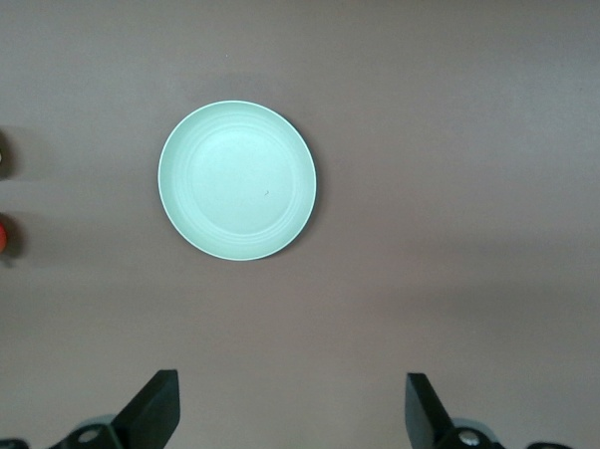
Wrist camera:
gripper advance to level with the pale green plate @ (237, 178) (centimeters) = 41.6
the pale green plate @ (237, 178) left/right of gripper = left
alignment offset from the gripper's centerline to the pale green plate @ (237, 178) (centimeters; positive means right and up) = (-10.8, 10.3)
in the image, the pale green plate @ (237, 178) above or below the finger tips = above
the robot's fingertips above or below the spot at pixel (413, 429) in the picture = above
